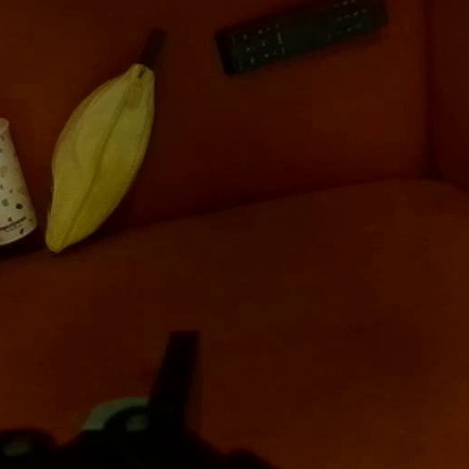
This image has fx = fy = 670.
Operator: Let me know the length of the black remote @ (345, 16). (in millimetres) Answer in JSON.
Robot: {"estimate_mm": 183}
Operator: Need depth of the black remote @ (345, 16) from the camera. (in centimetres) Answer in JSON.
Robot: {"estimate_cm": 71.4}
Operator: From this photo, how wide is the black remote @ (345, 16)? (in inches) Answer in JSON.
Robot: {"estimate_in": 1.9}
